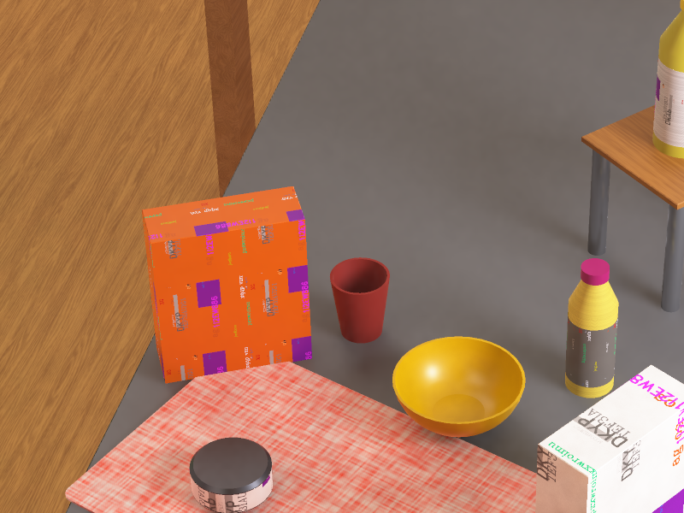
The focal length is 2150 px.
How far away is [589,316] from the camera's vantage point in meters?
2.256

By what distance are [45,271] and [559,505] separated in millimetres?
1818

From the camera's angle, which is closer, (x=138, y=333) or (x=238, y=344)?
(x=238, y=344)

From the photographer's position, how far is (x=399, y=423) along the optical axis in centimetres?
229.6

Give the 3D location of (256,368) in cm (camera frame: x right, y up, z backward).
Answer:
(-9.5, -12.4, -237.4)

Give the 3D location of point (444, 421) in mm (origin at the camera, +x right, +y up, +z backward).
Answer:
(106, -171, -2222)

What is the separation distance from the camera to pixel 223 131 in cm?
368.1

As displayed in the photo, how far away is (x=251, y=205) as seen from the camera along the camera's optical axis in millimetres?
2290

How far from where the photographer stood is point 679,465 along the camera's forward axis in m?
2.042

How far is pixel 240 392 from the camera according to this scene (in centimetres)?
234.5

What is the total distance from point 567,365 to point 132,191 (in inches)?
64.52

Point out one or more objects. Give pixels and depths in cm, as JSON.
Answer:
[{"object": "cup", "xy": [360, 297], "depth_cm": 235.6}, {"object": "bowl", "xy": [458, 385], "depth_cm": 233.2}]

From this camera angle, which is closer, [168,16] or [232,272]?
[232,272]

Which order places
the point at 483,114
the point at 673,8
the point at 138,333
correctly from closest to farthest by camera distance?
the point at 483,114 < the point at 673,8 < the point at 138,333

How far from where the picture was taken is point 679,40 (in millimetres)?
2316

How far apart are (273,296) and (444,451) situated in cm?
25.2

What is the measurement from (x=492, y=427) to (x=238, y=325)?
303 mm

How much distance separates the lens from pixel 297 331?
2360 mm
